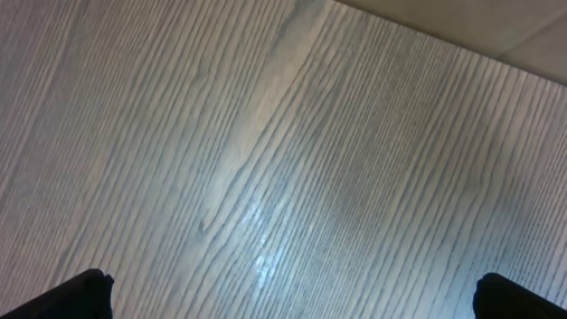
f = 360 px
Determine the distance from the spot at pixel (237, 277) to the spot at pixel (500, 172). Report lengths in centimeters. Roughly 26.8 cm in a straight line.
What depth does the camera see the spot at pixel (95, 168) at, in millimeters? The camera is 375 mm from the spot at pixel (95, 168).
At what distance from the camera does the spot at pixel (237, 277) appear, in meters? Close to 0.353 m.
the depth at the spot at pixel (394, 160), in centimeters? Somewhere near 34.1 cm.
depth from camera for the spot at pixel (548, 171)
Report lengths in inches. Looks like 12.7 in.
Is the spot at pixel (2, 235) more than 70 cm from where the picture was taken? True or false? false
